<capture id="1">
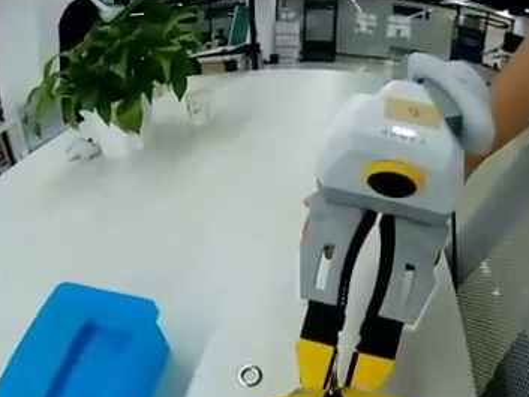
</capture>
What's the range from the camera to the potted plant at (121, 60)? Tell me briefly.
About 0.483 metres from the camera.
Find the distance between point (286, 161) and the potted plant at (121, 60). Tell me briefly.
About 0.355 metres, straight-line.
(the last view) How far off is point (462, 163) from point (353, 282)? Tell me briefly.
About 0.195 metres.
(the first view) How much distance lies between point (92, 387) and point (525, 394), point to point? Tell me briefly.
Just about 0.369 metres.
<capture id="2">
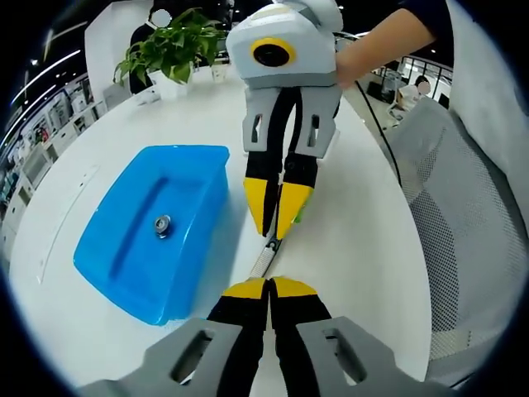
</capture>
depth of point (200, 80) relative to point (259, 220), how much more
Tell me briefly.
Around 0.545 metres, I think.
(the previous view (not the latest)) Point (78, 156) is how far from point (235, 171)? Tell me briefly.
Close to 0.477 metres.
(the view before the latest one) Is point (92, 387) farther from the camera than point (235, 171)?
No.
